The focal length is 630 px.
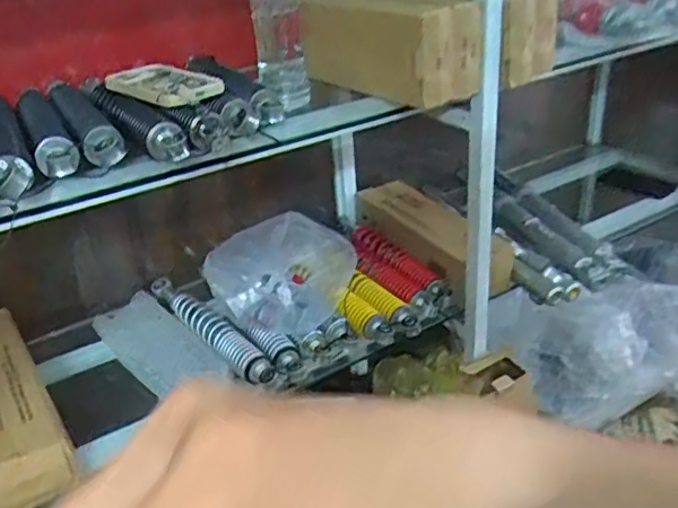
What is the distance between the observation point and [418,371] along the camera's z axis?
1.31 meters

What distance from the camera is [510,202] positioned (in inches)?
46.02

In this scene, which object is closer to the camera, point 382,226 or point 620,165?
point 382,226

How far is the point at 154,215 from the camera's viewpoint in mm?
1100

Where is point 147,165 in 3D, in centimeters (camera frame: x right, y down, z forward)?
(-20.0, -9.3, 65.8)

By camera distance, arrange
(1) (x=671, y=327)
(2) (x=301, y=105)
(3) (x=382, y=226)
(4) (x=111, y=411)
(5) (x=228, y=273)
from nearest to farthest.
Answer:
(2) (x=301, y=105) → (5) (x=228, y=273) → (4) (x=111, y=411) → (3) (x=382, y=226) → (1) (x=671, y=327)

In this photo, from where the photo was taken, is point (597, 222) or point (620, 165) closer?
point (597, 222)

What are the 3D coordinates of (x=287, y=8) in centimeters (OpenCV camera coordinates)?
(-5.7, -27.4, 70.4)

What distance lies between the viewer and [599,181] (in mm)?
1419

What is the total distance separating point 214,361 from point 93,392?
233 mm

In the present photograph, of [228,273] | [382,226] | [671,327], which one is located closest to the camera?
[228,273]

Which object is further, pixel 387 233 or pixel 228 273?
pixel 387 233

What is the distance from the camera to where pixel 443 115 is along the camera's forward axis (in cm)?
89.1

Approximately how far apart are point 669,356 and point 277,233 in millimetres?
893

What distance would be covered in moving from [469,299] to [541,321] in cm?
35.6

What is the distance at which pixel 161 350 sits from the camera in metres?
0.93

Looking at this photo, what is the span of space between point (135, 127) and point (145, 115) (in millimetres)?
19

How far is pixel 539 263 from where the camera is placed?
106.0 centimetres

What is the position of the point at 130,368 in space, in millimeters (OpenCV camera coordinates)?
(-301, 165, 909)

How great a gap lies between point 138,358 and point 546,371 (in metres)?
0.83

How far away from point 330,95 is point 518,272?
0.42 meters

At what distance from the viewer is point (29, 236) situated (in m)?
0.99

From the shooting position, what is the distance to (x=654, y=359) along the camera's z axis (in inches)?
51.52
